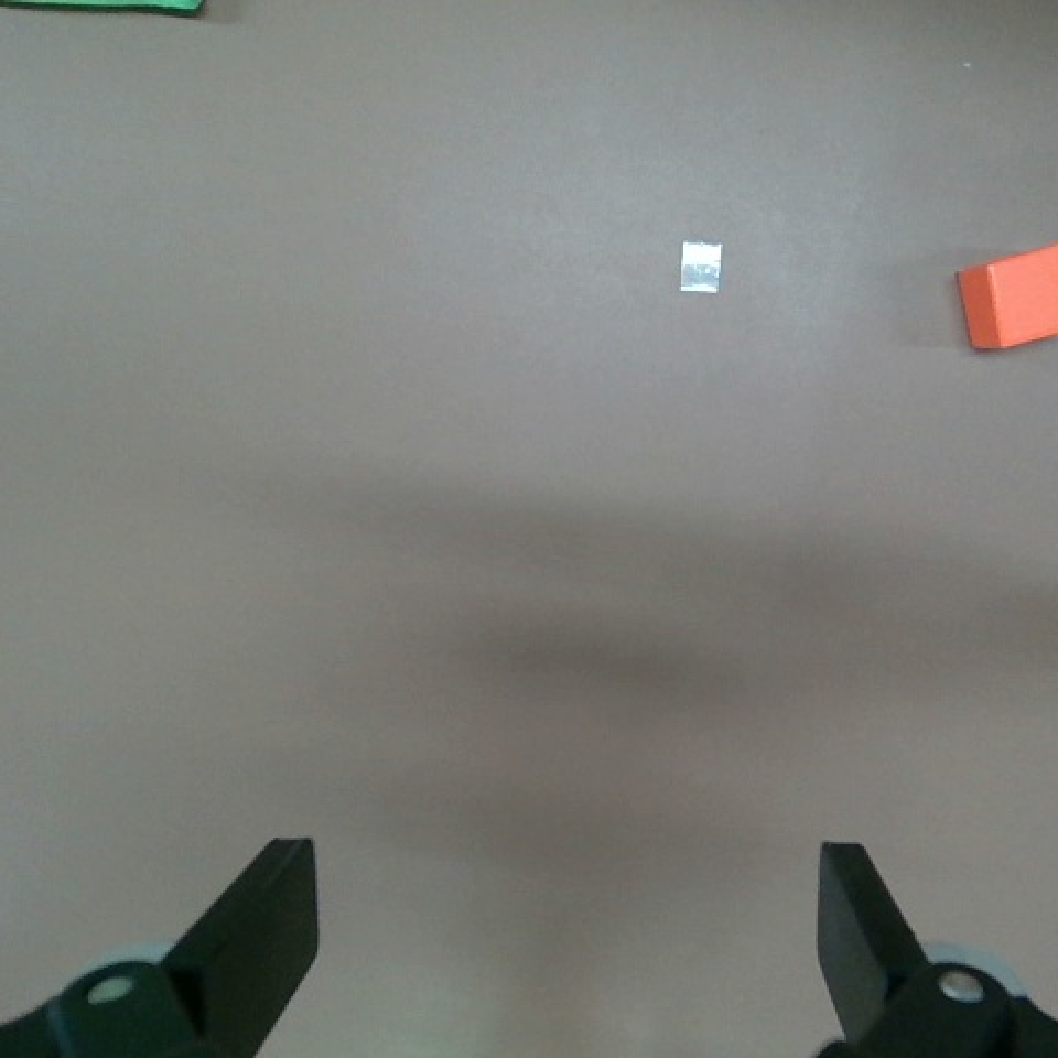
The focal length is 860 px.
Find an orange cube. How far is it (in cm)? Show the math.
Location: (1021, 298)
Edge pixels: (1011, 255), (1034, 340)
Apparent size = sqrt((1034 - 1011)^2 + (340 - 255)^2) = 88 px
True size ≈ 5.1 cm
Depth = focal length * true size / apparent size = 860 * 5.1 / 88 = 49.8 cm
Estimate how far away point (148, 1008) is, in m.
0.100
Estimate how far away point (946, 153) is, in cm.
51.4
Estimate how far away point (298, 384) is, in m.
0.555
